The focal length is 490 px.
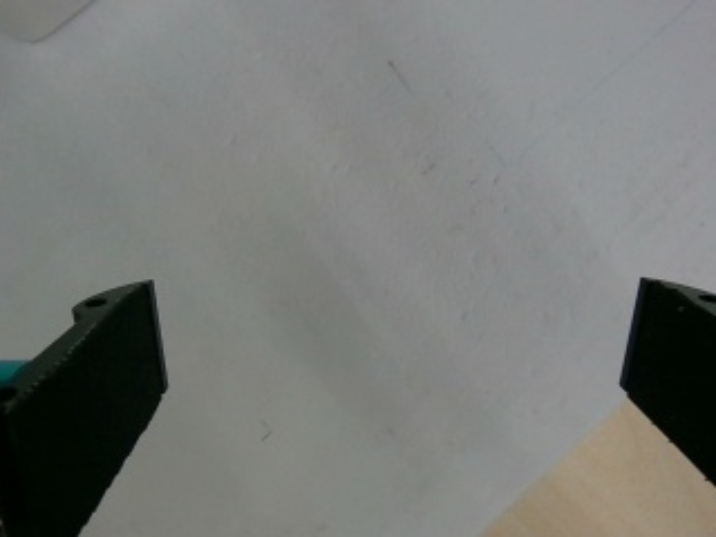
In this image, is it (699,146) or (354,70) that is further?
(699,146)

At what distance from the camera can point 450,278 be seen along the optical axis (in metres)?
0.208

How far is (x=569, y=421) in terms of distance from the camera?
0.223 metres

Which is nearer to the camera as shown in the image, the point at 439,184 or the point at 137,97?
the point at 137,97

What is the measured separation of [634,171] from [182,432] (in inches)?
8.82

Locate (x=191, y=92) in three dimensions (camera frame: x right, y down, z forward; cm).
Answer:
(-6.4, -6.7, 18.4)

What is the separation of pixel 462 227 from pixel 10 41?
186 millimetres

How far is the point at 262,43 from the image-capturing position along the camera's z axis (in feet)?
0.615

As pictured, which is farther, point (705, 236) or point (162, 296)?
point (705, 236)

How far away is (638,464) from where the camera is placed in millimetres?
249

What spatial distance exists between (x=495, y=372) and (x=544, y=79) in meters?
0.128

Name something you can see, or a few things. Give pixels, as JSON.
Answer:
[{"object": "strip", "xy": [34, 14]}]

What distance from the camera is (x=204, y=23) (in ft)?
0.600

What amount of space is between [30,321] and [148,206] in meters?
0.062

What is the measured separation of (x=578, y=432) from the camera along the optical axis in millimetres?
225

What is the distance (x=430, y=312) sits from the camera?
207 millimetres

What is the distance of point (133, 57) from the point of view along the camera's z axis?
0.179 m

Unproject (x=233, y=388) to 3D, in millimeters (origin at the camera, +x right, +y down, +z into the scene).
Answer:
(-50, 48, 194)
